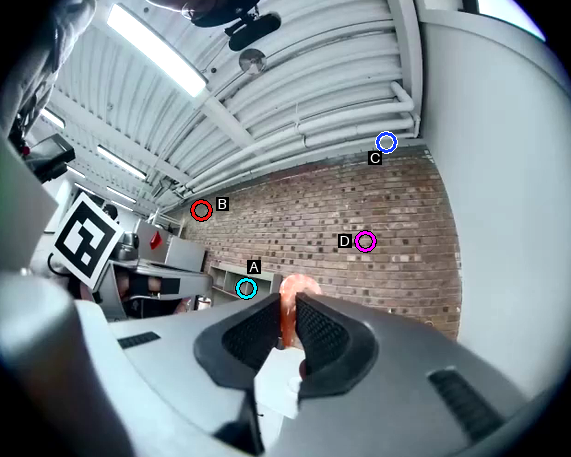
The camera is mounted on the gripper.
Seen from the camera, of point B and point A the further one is point B.
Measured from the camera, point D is 0.92 meters away.
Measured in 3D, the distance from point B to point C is 2.83 meters.
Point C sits 1.05 meters from the camera.
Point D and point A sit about 1.01 meters from each other.
